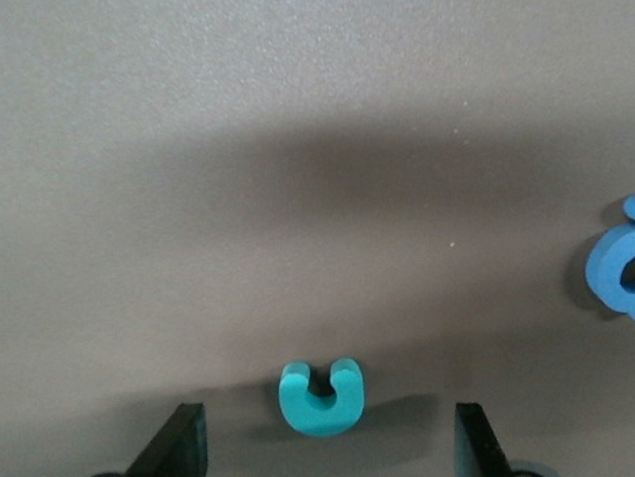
how far past pixel (x=387, y=202) is pixel (x=229, y=469), depth-wise
Report lengths in centimeters. Tell me briefly. Answer: Estimated 2.6 centimeters.
Which is closer to where the photo was taken from, pixel (x=333, y=320) or pixel (x=374, y=16)? Tell me briefly. Answer: Pixel (x=374, y=16).
how far away is pixel (x=41, y=65) from the camera in this shot
Report lengths in centimeters. Tell me briefly. Answer: Roughly 14.0 centimeters from the viewpoint.
depth from camera for pixel (x=56, y=435)
Report lengths in centimeters. Tell me briefly. Answer: 17.0 centimeters or so.
Are the camera and pixel (x=373, y=327) less than 40 centimeters apart? Answer: Yes.
What is the true 3D distance from pixel (x=229, y=469) to pixel (x=333, y=320), in centimeters? Tell me briefly. Answer: Best guess: 6.1 centimeters.
